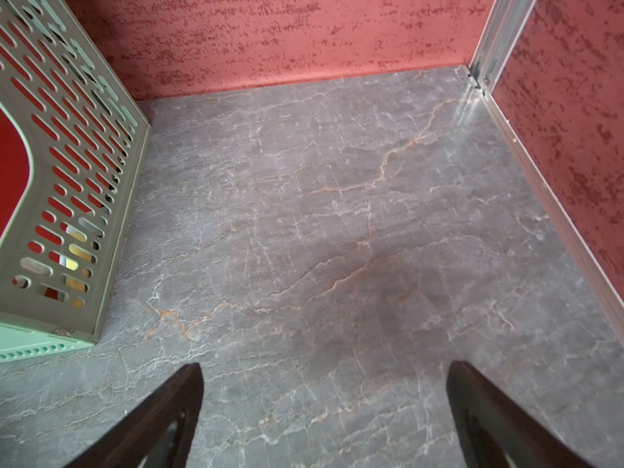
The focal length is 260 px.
Input: How far back from the lens is the spot at pixel (62, 26) (centimetres)?
Output: Around 23.9 centimetres.
Input: How far is the spot at pixel (177, 149) beyond the spot at pixel (44, 205) as seen from the camera (centimetres)?
Output: Just about 12.9 centimetres.
Input: So how far away from us is the spot at pixel (391, 250) in this picture (centimetres)?
Output: The camera is 24.0 centimetres from the spot at pixel (391, 250).
Input: Need depth of the spot at pixel (538, 222) from the camera. In centimetres, please.
Output: It's 23.8 centimetres away.
Input: What's the 3D distance the spot at pixel (62, 26) to the spot at pixel (44, 205) (centimetres)?
Output: Around 16.1 centimetres, point to point.
Input: How far away from the viewer does the spot at pixel (454, 270) sit (centimetres)?
Output: Around 22.5 centimetres.
Input: For this image, is the spot at pixel (623, 168) less than 41 centimetres away from the camera?
Output: Yes
